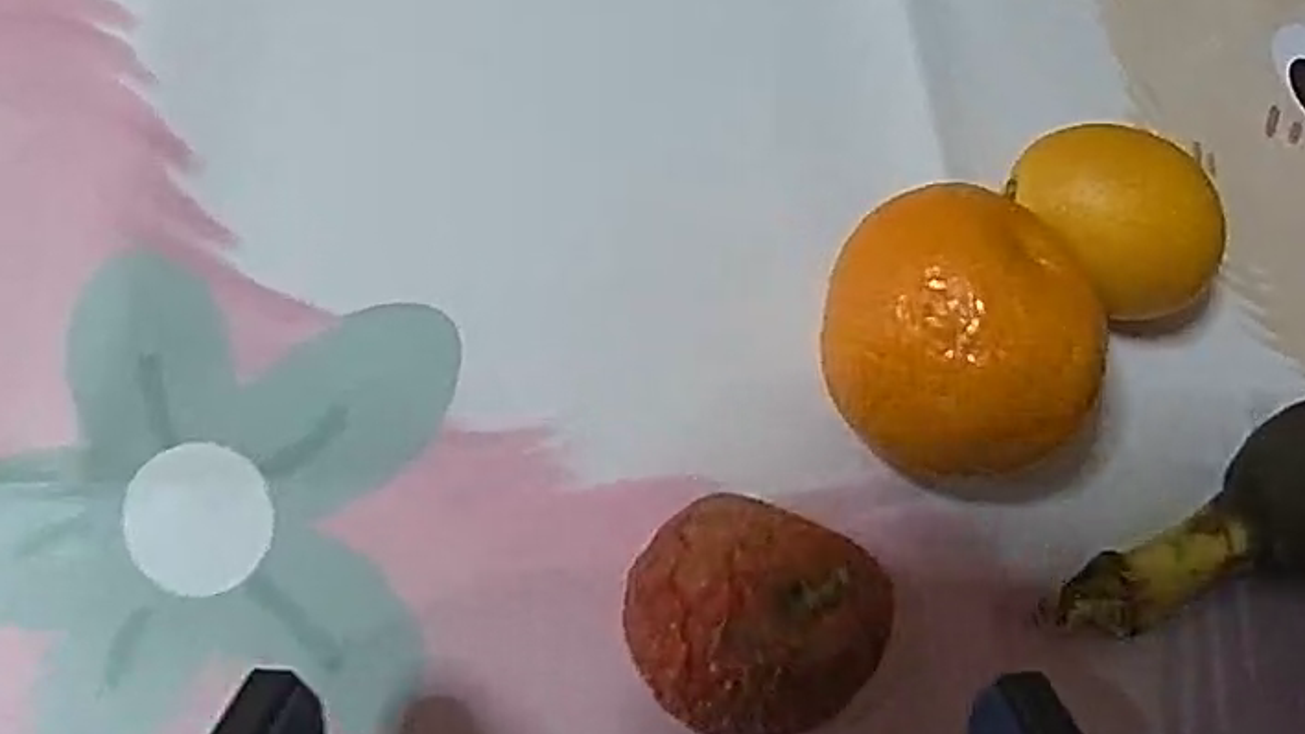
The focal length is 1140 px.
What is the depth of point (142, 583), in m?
0.140
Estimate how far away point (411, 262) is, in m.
0.161
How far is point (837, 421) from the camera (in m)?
0.165
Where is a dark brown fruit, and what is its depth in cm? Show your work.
Position in the image: (754, 620)
Edge pixels: (632, 564), (866, 682)
Apparent span = √((866 − 632)² + (682 − 564)²) = 262 px
Real span ≈ 3.2 cm
Distance = focal length × real span / apparent span = 1140 × 3.2 / 262 = 13.9 cm
